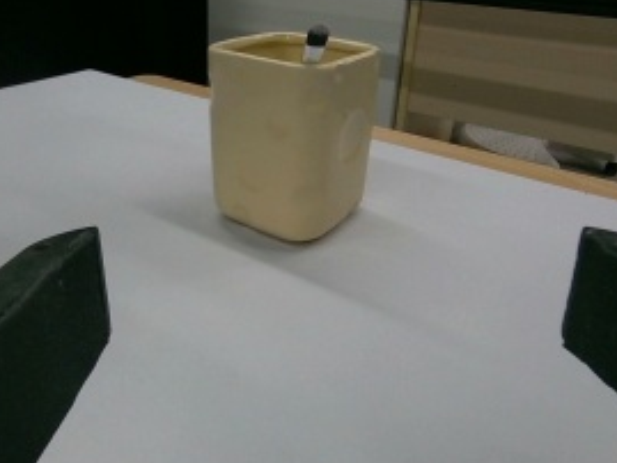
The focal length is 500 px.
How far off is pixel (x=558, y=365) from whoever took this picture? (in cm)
Approx. 22.9 cm
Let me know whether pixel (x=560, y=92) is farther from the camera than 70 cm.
Yes
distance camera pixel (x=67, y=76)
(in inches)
Approx. 24.9 in
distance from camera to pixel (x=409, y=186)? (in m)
Approx. 0.389 m
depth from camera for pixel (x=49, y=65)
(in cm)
Approx. 103.6 cm
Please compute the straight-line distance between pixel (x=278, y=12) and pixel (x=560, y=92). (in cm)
Approx. 89.6 cm
